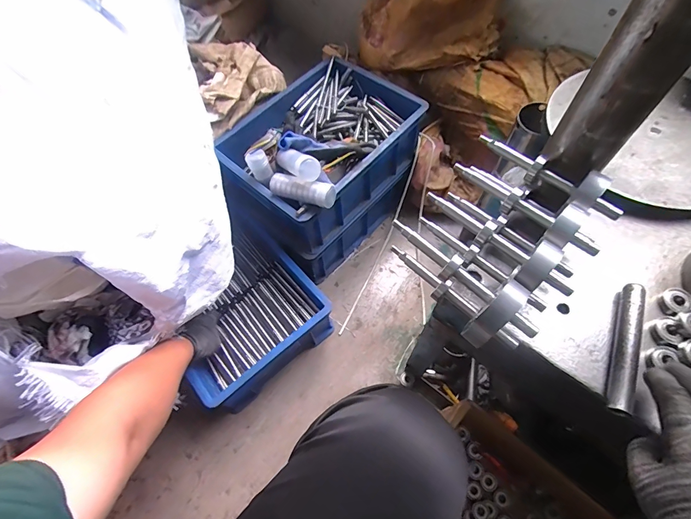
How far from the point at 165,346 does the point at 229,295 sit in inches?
11.32

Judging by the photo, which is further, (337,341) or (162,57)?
(337,341)

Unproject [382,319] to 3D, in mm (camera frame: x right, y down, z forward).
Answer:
(89, 144, 882)

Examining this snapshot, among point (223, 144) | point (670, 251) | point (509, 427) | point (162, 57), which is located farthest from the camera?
point (223, 144)

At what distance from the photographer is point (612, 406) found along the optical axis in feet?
1.147

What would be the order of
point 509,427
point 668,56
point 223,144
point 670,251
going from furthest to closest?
point 223,144, point 509,427, point 670,251, point 668,56

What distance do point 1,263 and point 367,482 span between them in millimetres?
433

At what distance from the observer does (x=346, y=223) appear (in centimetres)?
84.5

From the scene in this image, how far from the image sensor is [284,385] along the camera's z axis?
32.21 inches

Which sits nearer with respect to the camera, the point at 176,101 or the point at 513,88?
the point at 176,101

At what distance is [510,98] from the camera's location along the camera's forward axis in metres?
0.813

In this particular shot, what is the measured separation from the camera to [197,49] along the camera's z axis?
34.86 inches

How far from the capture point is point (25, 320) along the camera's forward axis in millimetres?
523

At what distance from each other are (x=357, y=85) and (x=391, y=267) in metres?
0.461

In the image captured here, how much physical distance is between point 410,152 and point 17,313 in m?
0.781

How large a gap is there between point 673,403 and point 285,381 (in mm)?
674

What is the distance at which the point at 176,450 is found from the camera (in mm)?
743

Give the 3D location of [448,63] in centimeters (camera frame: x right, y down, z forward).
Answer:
(25.4, -48.2, 90.2)

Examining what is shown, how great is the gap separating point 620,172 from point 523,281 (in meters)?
0.271

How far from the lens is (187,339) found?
0.636m

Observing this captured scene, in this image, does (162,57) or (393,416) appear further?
(162,57)

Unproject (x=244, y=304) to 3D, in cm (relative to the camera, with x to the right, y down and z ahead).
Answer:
(-23.4, 10.3, 85.0)

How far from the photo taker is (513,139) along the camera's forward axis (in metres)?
0.633
